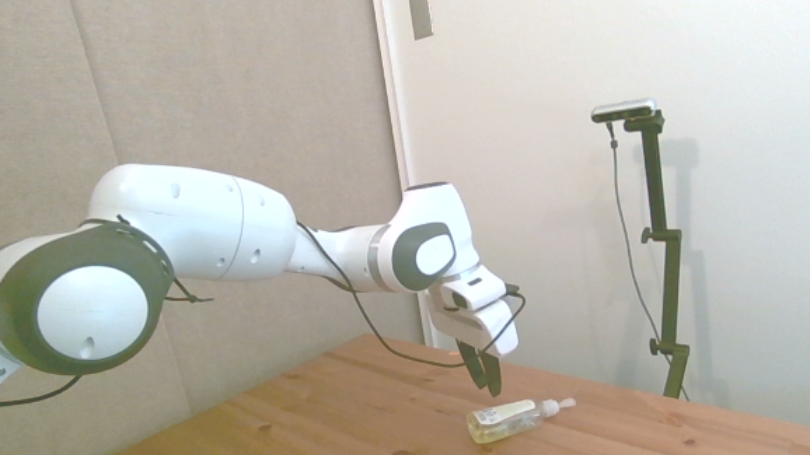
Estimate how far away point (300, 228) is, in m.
0.72
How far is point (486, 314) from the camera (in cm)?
76.4
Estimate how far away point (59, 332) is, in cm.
38.3
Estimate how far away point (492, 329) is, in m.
0.76
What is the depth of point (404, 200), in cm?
76.3
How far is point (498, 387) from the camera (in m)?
0.88
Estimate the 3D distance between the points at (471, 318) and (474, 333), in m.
0.03
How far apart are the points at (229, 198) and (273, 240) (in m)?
0.06
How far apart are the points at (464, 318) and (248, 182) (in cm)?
39.1
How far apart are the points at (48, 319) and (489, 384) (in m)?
0.61
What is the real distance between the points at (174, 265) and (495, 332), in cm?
41.8
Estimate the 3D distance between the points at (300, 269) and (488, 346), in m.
0.28
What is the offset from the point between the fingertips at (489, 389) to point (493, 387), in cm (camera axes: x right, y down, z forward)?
0.5, -1.0, -2.7
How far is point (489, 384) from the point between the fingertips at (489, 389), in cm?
3.8
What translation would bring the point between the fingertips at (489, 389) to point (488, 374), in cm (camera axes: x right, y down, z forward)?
-0.5, -3.3, -4.2
